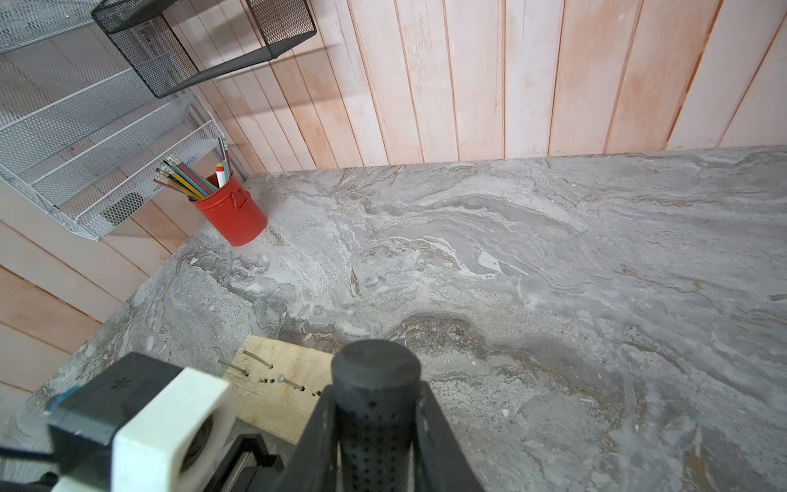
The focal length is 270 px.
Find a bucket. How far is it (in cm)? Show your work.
Pixel: (230, 210)
Edge pixels: (216, 192), (253, 238)
Size in pixels = √((253 − 216)² + (238 − 192)²) = 59 px
Real size ≈ 10.9 cm
Distance = focal length × real size ÷ size in pixels = 270 × 10.9 ÷ 59 = 49.9 cm
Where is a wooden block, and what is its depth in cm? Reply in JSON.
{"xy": [271, 405], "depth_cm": 27.9}
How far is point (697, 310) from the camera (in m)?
0.252
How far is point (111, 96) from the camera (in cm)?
51.8
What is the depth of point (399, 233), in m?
0.448
